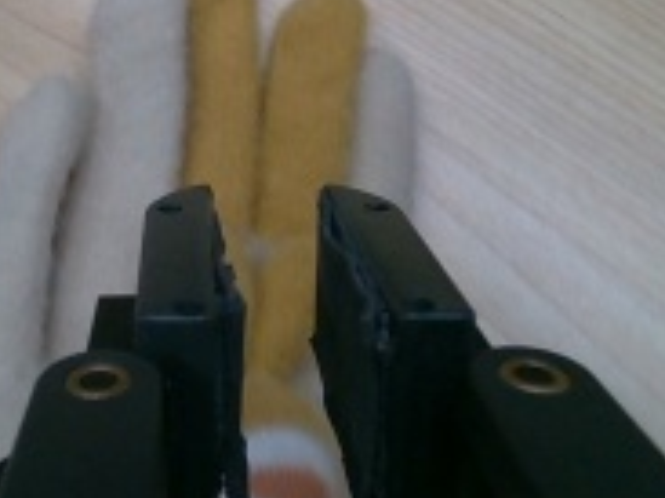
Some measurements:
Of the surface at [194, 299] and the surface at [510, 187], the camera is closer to the surface at [194, 299].
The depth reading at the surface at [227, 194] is 17 cm.
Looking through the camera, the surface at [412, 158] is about 18 cm away.
